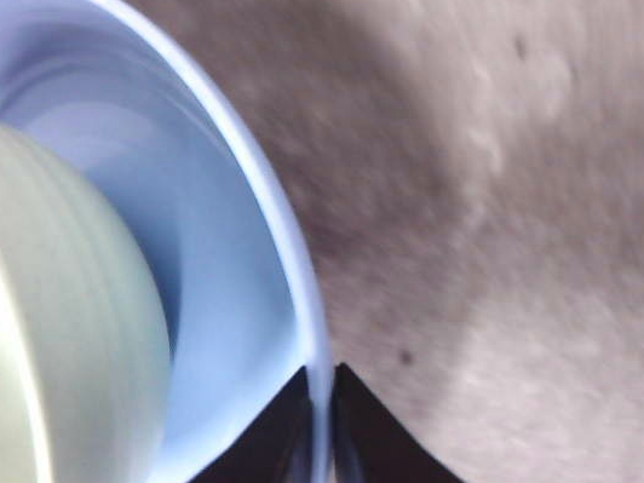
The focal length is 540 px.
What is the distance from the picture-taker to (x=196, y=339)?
0.148 metres

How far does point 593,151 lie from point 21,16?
146mm

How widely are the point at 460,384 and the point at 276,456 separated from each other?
0.070 m

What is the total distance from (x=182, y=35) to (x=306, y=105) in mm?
44

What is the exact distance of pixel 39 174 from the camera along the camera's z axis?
112 millimetres

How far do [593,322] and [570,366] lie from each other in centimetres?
1.2

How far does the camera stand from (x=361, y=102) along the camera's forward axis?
0.450 ft

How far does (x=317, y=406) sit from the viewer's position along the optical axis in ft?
0.353

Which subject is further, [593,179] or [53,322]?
[593,179]

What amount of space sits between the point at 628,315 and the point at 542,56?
6.0cm

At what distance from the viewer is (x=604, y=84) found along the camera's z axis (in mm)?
115

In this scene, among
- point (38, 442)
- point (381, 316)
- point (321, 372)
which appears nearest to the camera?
point (38, 442)

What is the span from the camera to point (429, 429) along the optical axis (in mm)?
144

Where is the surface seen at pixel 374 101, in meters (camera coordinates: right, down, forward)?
(0.013, -0.035, 0.136)

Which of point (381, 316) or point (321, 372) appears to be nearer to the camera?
point (321, 372)

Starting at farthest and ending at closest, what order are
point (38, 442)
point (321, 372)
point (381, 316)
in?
point (381, 316), point (321, 372), point (38, 442)

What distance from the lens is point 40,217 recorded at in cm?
10.4

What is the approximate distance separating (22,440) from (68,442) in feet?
0.302

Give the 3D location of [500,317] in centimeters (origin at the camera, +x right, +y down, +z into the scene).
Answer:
(4.3, 1.8, 13.2)

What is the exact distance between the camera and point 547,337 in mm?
128

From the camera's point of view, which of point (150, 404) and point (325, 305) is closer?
point (150, 404)

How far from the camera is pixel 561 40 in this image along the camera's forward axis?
0.384 ft

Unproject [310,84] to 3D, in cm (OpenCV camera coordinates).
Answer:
(-0.3, -4.1, 14.2)
